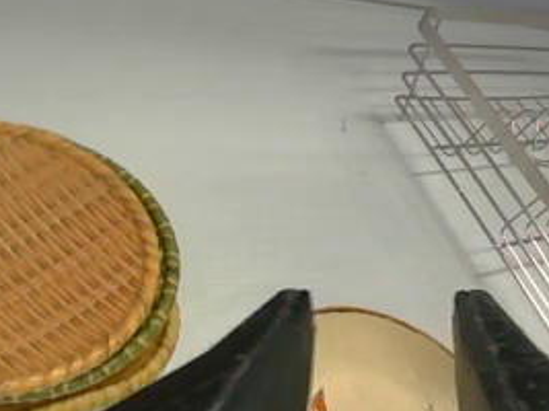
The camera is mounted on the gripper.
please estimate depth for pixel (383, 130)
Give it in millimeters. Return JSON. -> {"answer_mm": 708}
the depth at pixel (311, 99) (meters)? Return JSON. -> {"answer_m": 0.70}
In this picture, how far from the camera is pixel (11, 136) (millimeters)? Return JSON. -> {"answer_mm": 492}
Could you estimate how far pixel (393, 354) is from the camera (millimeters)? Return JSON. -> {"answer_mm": 500}
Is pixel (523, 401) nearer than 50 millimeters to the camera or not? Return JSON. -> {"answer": false}
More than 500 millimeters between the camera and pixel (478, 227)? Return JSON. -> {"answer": true}
